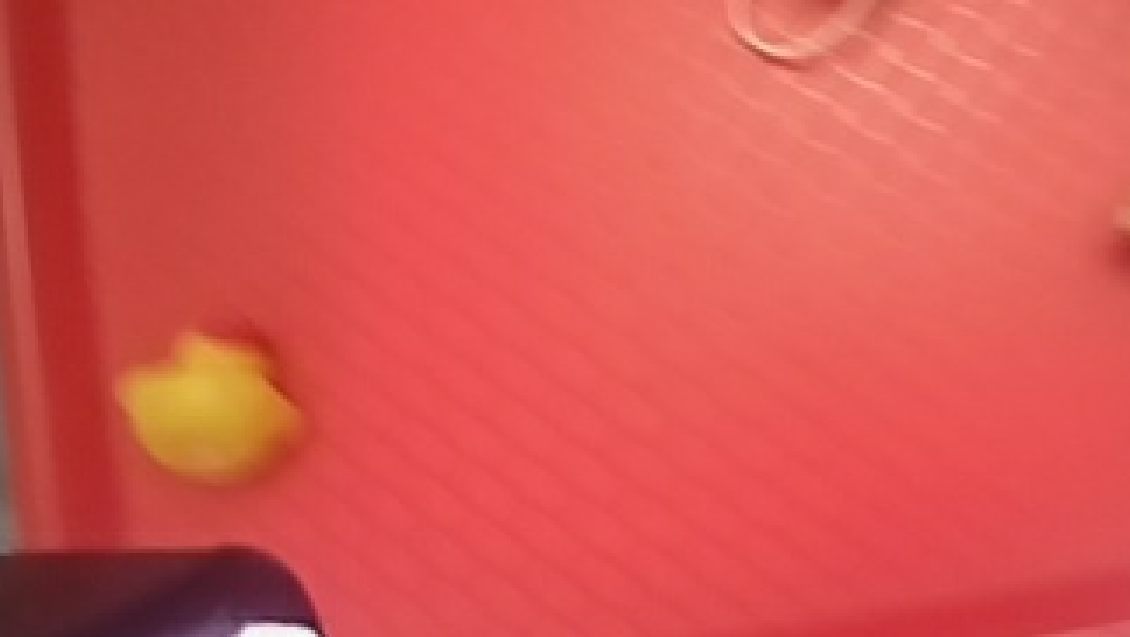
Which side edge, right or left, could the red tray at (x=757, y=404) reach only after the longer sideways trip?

left

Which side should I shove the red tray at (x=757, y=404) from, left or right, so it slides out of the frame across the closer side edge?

left

